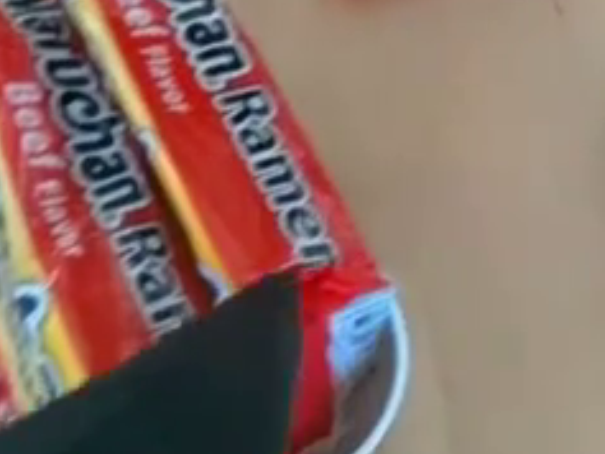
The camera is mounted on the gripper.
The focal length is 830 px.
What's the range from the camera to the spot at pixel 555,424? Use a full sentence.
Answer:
The distance from the camera to the spot at pixel 555,424 is 21.5 centimetres.
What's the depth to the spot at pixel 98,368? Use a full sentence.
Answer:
The spot at pixel 98,368 lies at roughly 12.5 centimetres from the camera.
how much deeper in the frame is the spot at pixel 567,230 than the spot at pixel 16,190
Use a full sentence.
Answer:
Depth-wise, the spot at pixel 567,230 exceeds the spot at pixel 16,190 by 9.8 centimetres.
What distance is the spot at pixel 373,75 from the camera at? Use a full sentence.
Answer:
The z-distance from the camera to the spot at pixel 373,75 is 26.6 centimetres.
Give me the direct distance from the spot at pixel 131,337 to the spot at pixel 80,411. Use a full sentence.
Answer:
The spot at pixel 80,411 lies at a distance from the spot at pixel 131,337 of about 5.3 centimetres.
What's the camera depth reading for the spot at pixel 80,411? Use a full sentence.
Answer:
The spot at pixel 80,411 has a depth from the camera of 7.4 centimetres.
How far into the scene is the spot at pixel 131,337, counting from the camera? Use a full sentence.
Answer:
From the viewpoint of this photo, the spot at pixel 131,337 is 12.6 centimetres away.
